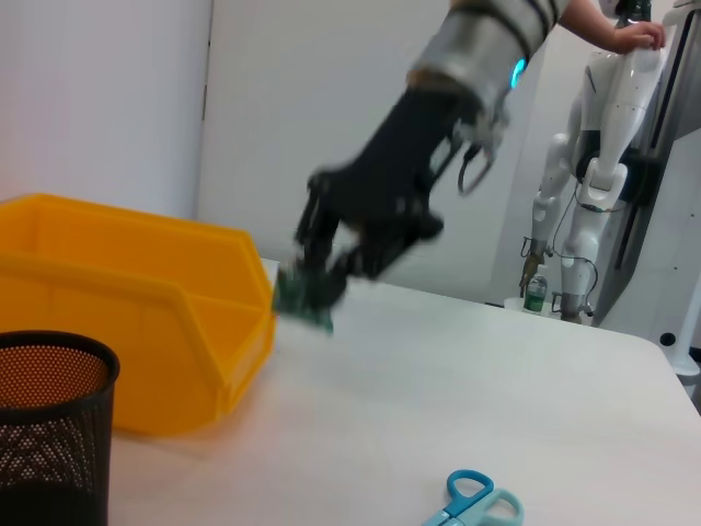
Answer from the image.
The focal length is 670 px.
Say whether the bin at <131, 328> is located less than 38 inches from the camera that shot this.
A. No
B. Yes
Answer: B
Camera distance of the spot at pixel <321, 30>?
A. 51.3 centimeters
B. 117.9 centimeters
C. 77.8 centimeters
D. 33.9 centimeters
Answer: C
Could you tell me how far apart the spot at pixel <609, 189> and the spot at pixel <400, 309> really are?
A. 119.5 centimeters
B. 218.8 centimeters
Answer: A
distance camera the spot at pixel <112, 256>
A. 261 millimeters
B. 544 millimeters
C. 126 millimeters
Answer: B
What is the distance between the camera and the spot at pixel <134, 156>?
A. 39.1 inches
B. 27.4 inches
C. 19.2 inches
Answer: B
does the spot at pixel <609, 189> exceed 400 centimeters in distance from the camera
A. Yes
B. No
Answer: B
